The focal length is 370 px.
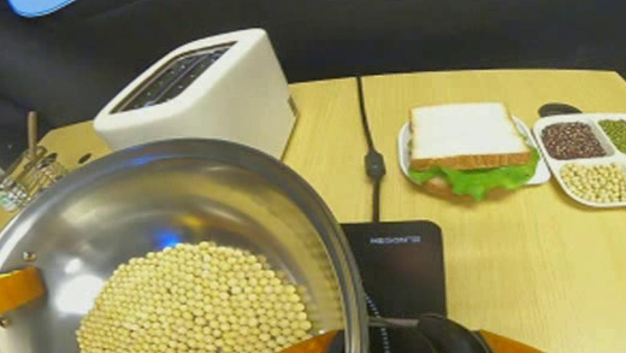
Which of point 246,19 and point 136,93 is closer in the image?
point 136,93

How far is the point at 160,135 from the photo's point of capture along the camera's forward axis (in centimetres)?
27.2

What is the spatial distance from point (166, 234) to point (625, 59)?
764 millimetres

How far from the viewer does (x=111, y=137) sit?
28.2 cm

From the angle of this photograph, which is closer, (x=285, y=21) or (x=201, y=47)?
(x=201, y=47)

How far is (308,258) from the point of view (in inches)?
7.05

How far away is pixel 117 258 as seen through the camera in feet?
0.751

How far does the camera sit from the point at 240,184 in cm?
19.8

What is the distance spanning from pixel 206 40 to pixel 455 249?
36.7 cm

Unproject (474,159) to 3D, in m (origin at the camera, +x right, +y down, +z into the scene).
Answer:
(0.131, -0.018, 0.280)

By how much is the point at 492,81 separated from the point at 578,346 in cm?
39.1

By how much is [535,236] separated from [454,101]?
229mm

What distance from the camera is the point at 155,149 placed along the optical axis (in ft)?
0.693

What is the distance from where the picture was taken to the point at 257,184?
7.38 inches

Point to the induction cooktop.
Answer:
[403, 263]

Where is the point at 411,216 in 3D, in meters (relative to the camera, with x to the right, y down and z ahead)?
(0.081, 0.037, 0.293)

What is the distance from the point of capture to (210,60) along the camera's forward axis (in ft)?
1.057
